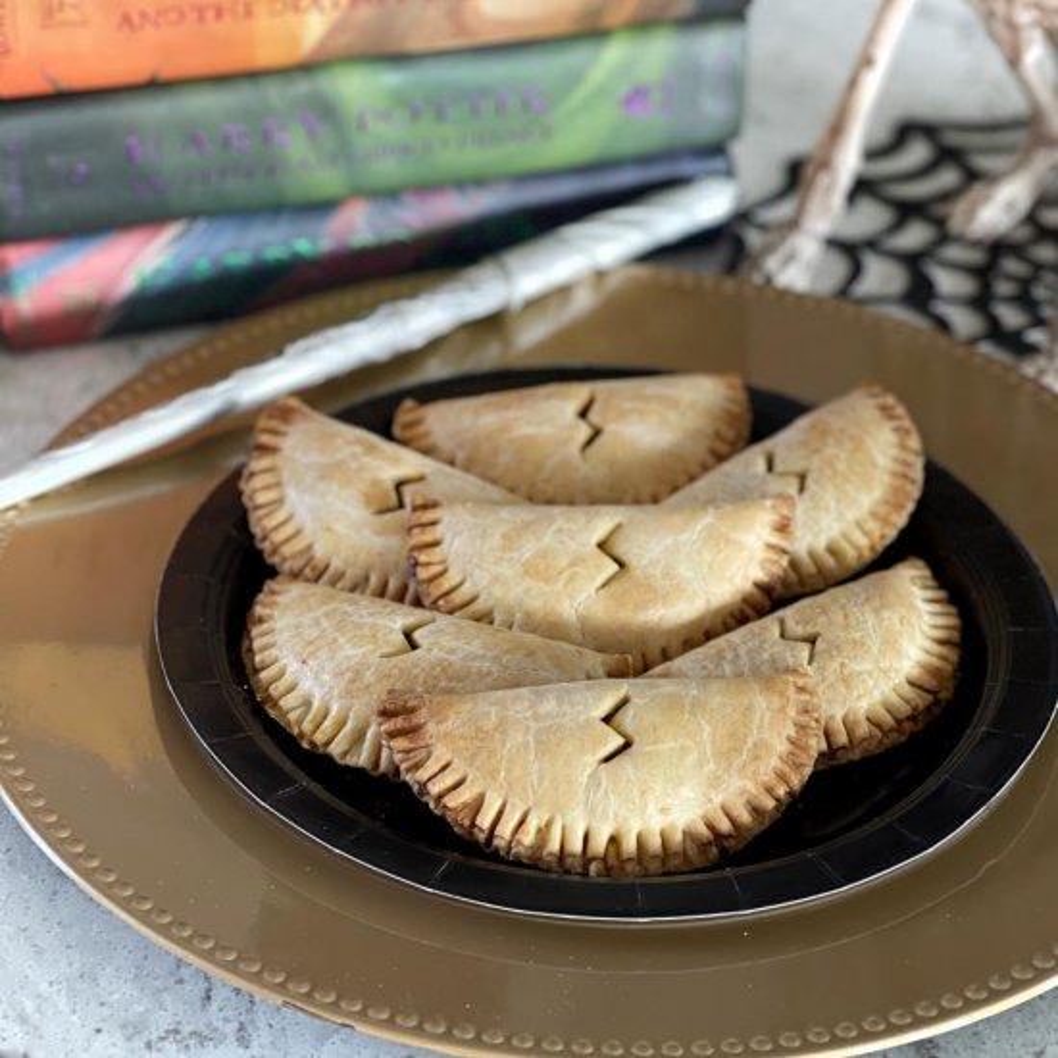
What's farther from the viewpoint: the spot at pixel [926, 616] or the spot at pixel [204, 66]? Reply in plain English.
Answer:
Depth comparison of the spot at pixel [926, 616] and the spot at pixel [204, 66]: the farther is the spot at pixel [204, 66].
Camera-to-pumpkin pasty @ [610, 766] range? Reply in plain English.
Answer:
The camera is separated from the pumpkin pasty @ [610, 766] by 660 millimeters.
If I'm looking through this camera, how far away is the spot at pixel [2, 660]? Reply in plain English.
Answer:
The spot at pixel [2, 660] has a depth from the camera of 731 millimeters.
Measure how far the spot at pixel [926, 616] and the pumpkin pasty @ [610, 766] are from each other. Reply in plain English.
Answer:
A straight line from the spot at pixel [926, 616] to the pumpkin pasty @ [610, 766] would be 122 millimeters long.
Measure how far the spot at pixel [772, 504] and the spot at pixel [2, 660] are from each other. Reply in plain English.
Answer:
From the spot at pixel [772, 504] to the spot at pixel [2, 660] it is 224 millimeters.
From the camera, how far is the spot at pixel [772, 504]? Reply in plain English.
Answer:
Relative to the camera, the spot at pixel [772, 504] sits at a depth of 740 millimeters.
